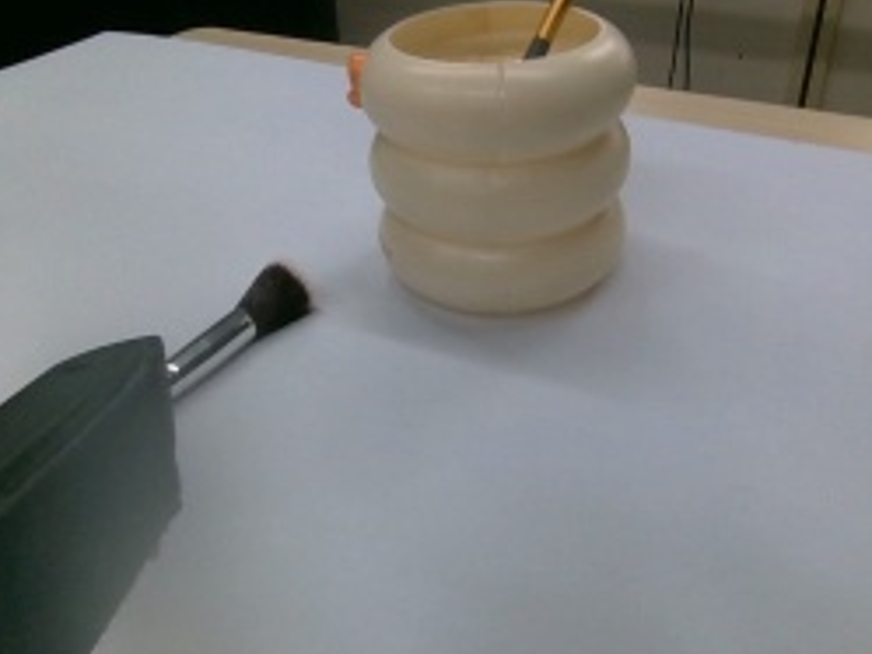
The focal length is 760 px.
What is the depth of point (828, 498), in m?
0.221
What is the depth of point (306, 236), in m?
0.362
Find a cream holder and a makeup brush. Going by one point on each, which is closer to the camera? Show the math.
Cream holder: pixel (499, 162), depth ≈ 25.9 cm
Makeup brush: pixel (551, 22), depth ≈ 29.2 cm
Compare the depths: 25.9 < 29.2
Closer to the camera: cream holder
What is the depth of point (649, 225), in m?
0.352
